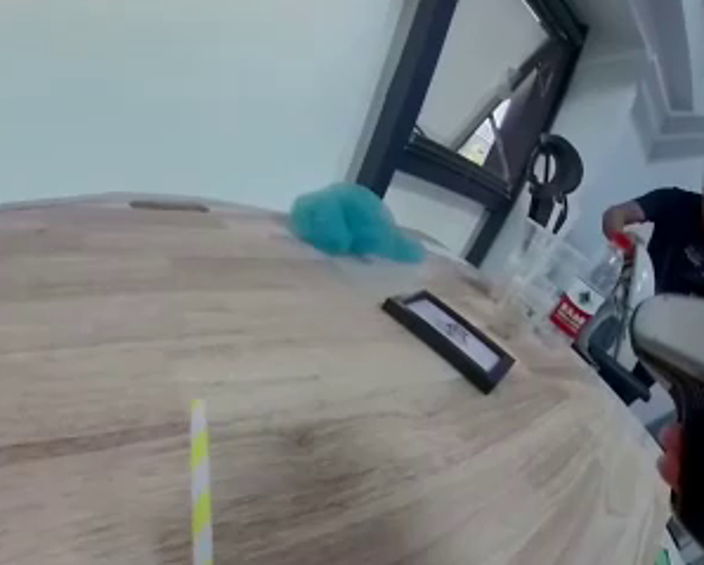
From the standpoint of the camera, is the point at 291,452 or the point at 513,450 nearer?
the point at 291,452

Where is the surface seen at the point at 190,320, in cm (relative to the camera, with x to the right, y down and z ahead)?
(-12.3, 2.5, 25.9)

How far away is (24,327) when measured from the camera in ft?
0.560

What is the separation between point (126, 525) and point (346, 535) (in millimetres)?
114

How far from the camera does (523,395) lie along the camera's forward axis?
16.54 inches

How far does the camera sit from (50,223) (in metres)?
0.308

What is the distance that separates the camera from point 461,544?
193 millimetres

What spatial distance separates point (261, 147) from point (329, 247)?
0.542m

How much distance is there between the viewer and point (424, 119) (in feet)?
4.986

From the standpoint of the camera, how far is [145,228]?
0.378 metres

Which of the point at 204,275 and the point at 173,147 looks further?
the point at 173,147

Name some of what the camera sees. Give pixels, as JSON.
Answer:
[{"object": "yellow-and-white striped straw", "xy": [197, 528]}]

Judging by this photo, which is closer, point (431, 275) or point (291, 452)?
point (291, 452)

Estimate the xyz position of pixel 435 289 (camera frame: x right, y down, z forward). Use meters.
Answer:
(0.128, 0.009, 0.593)

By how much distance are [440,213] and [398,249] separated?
102.2cm

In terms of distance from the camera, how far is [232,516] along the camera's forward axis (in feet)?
0.453

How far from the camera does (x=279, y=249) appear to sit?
0.469m

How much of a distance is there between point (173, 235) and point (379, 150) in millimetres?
833
